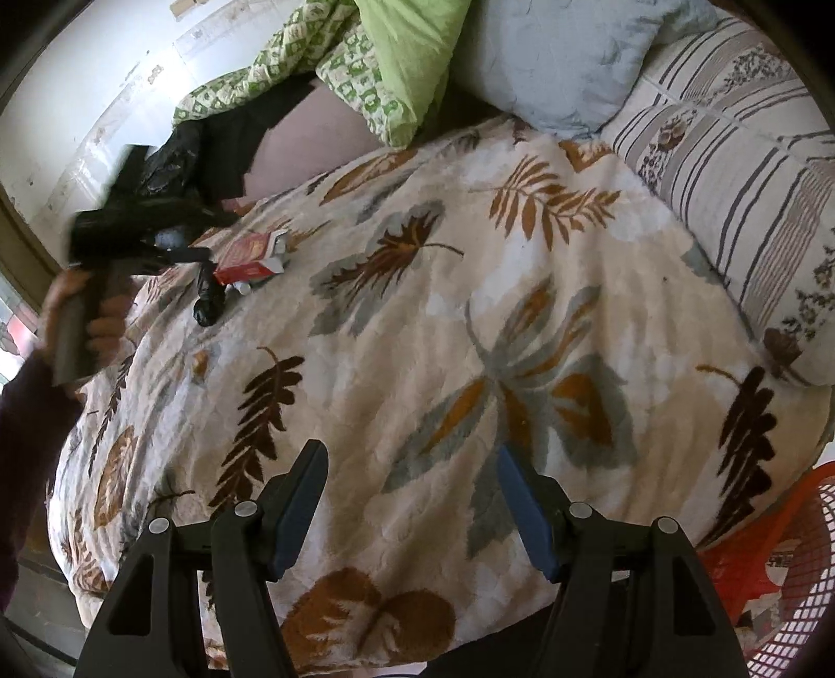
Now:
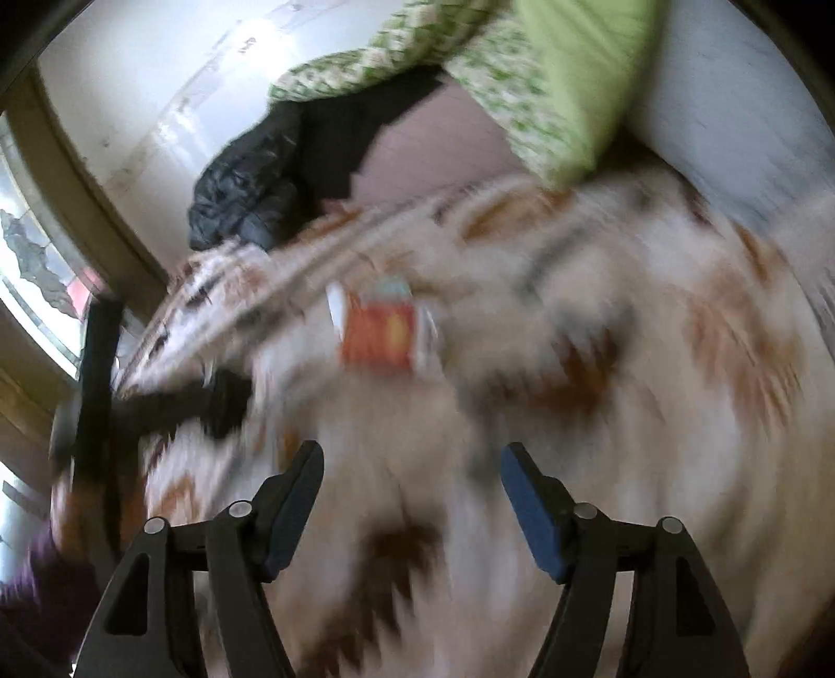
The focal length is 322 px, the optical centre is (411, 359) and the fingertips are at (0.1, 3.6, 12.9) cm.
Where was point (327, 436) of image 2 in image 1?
[226, 345]
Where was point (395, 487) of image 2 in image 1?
[270, 354]
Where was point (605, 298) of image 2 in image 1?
[417, 202]
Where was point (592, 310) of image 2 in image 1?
[405, 211]
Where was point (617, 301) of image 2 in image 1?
[427, 201]
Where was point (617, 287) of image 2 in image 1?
[429, 194]
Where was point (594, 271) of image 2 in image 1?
[411, 190]
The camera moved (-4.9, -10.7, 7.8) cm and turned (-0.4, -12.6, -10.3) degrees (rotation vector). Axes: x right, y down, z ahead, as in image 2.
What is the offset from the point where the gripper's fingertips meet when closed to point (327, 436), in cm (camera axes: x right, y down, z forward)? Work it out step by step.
Match in image 1: (226, 345)
Lens distortion: too large to triangulate
Depth by eye ≈ 24.7 cm
Right of the camera ≈ -6.7 cm
Down from the camera ≈ 6.2 cm
Offset = (right, down, depth) - fingertips = (-6.7, 6.2, 24.7) - (0.1, 3.6, 12.9) = (-6.8, 2.6, 11.8) cm
If I closed now, would that point be between the fingertips? no
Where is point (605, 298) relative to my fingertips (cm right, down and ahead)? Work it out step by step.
Match in image 1: (417, 202)
Lens distortion: too large to triangulate
Depth by eye ≈ 21.1 cm
Right of the camera ≈ 14.9 cm
Down from the camera ≈ -4.7 cm
Offset = (right, down, depth) - fingertips = (14.9, -4.7, 21.1) - (0.1, 3.6, 12.9) = (14.8, -8.3, 8.2) cm
If I closed now, would that point be between the fingertips? no
